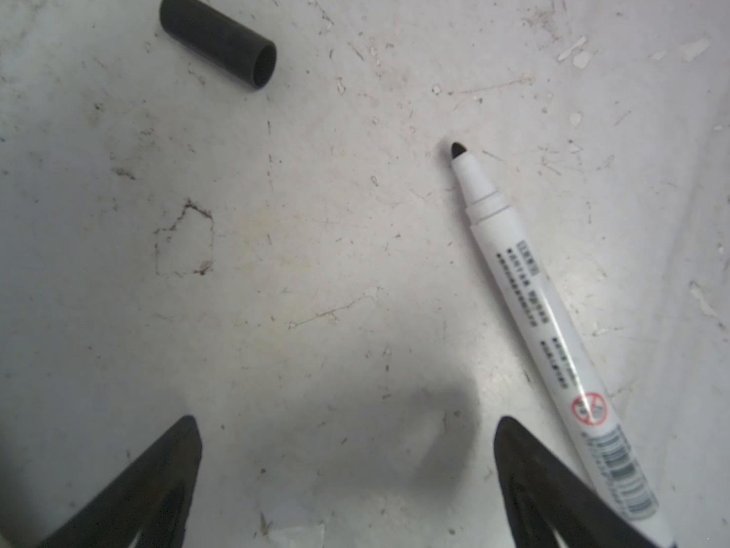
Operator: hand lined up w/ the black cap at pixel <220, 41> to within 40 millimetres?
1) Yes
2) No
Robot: 2
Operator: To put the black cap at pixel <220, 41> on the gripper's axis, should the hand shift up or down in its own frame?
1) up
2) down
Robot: 1
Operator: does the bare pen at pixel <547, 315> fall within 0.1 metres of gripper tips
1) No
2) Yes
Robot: 2
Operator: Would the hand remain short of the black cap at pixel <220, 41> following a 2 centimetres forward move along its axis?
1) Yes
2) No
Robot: 1
